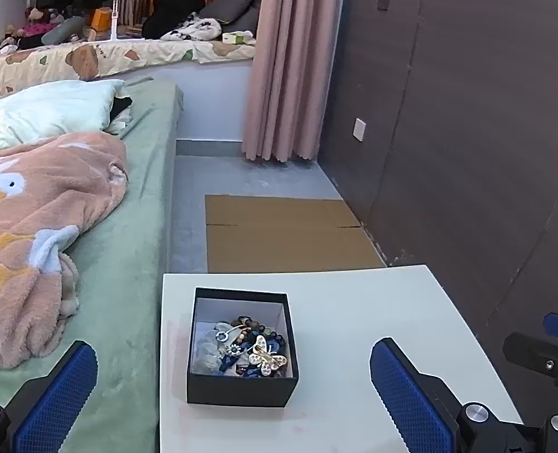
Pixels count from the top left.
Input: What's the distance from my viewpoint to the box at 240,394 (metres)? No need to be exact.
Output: 0.31 m
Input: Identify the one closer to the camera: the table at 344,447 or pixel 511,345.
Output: pixel 511,345
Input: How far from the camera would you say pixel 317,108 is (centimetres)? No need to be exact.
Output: 180 cm
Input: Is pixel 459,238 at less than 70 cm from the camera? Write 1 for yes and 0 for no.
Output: 0
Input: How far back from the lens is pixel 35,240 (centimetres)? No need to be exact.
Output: 37 cm
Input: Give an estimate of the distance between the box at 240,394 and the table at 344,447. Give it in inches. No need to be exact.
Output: 5 in
